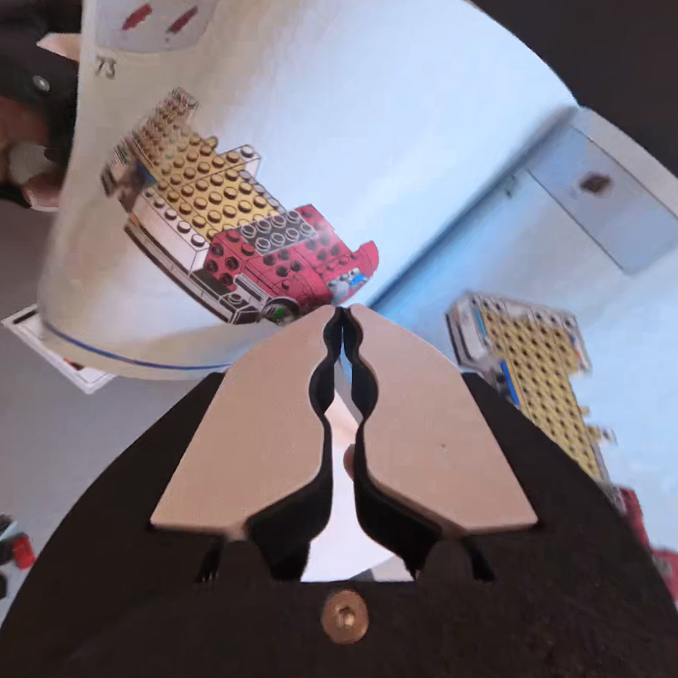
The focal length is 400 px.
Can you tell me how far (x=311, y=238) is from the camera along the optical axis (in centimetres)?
12.2

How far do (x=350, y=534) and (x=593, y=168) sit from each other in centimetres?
28.2

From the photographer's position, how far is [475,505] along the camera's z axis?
66 millimetres

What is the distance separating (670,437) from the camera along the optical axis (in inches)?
4.84

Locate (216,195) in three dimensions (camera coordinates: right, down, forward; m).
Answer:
(-0.035, -0.042, 0.116)

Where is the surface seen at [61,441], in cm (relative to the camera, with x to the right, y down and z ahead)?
(-18.3, 6.7, 26.8)

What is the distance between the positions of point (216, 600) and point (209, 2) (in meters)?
0.158

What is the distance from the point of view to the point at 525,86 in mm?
121

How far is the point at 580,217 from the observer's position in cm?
12.4

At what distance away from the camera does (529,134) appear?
5.12 inches

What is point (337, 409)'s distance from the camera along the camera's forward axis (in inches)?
13.79

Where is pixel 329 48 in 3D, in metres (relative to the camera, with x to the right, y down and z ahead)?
(-0.002, -0.079, 0.109)

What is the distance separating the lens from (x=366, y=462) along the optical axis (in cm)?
7.4

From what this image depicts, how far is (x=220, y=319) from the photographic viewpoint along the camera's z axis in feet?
0.419

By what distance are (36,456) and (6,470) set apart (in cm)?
1.6
